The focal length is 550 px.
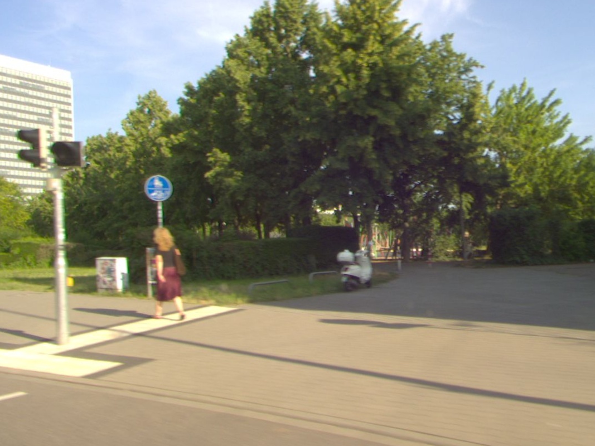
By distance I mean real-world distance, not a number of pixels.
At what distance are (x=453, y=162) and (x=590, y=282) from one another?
11.4 meters

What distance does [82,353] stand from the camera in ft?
26.9

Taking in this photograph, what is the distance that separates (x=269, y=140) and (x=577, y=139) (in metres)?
17.6

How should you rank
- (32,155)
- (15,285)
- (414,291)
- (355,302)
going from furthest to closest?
1. (15,285)
2. (414,291)
3. (355,302)
4. (32,155)

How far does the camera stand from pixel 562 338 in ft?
21.9

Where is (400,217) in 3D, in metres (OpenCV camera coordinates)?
(6.82, -0.40, 35.85)

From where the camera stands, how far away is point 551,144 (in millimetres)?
31041

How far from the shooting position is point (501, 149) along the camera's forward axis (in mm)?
28321

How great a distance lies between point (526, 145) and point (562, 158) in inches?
128

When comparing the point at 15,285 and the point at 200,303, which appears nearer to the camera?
the point at 200,303

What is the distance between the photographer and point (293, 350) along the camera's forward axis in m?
7.34

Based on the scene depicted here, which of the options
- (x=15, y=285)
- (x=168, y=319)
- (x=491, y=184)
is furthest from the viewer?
(x=491, y=184)

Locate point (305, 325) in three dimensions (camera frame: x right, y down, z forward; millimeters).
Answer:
(146, 1604, 8991)

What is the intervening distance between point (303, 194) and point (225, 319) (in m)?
14.1

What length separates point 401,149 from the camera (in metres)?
21.4

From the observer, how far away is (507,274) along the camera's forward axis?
19.4 metres

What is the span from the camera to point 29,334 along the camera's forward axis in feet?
32.7

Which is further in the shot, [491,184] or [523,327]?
[491,184]

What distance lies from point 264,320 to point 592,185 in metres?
24.3

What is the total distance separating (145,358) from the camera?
24.8 feet

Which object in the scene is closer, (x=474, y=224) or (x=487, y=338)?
(x=487, y=338)

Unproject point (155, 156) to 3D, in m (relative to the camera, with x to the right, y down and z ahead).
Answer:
(-11.45, -5.25, 48.42)

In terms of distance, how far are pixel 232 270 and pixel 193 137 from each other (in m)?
9.96
